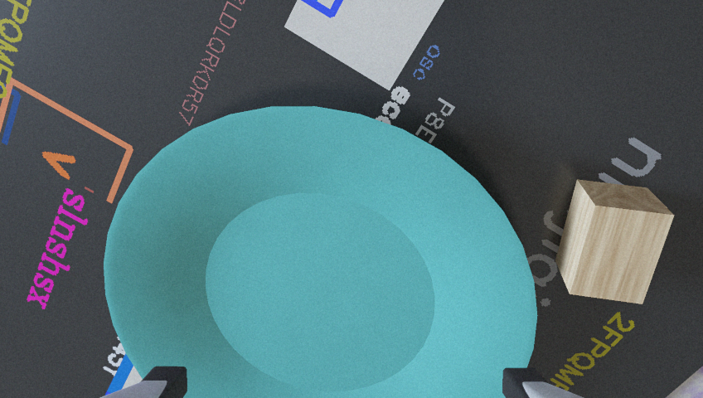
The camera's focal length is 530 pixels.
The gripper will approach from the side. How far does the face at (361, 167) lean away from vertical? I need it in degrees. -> Around 68 deg
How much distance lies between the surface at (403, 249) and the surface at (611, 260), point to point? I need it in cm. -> Around 7.9 cm
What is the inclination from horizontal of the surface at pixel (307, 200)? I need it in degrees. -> Around 0 deg
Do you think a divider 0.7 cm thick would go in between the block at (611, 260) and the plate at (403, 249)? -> Yes
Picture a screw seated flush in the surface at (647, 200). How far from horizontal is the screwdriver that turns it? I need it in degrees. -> Around 0 deg
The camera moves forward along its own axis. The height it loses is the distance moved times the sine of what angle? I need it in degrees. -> Around 66 deg
